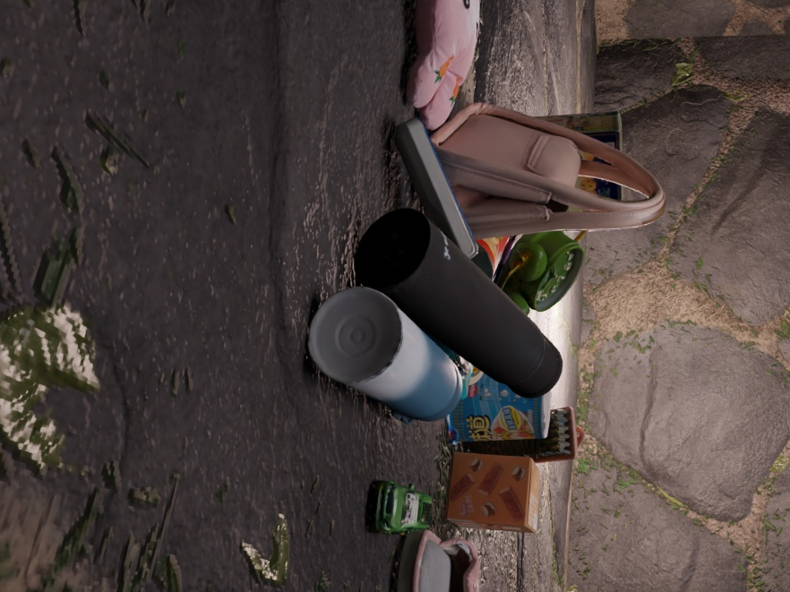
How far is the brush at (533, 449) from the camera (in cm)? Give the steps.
Opposite edges: (462, 451), (576, 423)
Real span across the view ≈ 14.6 cm
Span in pixels = √((576 - 462)² + (451 - 423)²) = 117 px
Focal length ≈ 820 px
Distance = focal length × real span / span in pixels = 820 × 14.6 / 117 = 102.3 cm
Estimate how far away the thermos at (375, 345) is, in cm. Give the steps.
Opposite edges: (313, 315), (461, 392)
Real span across the view ≈ 12.7 cm
Span in pixels = √((461 - 313)² + (392 - 315)²) = 167 px
Distance = focal length × real span / span in pixels = 820 × 12.7 / 167 = 62.4 cm
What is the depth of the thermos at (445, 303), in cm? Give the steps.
Opposite edges: (365, 231), (562, 372)
Real span across the view ≈ 20.4 cm
Span in pixels = √((562 - 365)² + (372 - 231)²) = 242 px
Distance = focal length × real span / span in pixels = 820 × 20.4 / 242 = 69.1 cm
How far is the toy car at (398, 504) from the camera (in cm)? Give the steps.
Opposite edges: (375, 507), (433, 507)
Real span across the view ≈ 4.9 cm
Span in pixels = 433 - 375 = 58 px
Distance = focal length × real span / span in pixels = 820 × 4.9 / 58 = 69.3 cm
